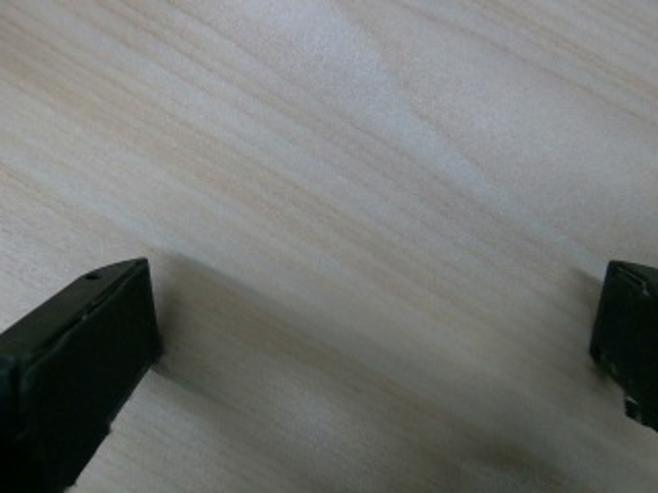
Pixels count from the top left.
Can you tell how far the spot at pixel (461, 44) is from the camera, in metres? 0.098 m.
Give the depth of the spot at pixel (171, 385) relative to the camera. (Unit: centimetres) 9.8 cm.
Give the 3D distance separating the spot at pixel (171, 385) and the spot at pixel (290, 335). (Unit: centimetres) 2.8 cm.
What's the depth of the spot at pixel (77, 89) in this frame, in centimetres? 9.8 cm.
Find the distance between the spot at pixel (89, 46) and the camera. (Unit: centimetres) 9.8 cm.
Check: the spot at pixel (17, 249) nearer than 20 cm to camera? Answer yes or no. Yes.
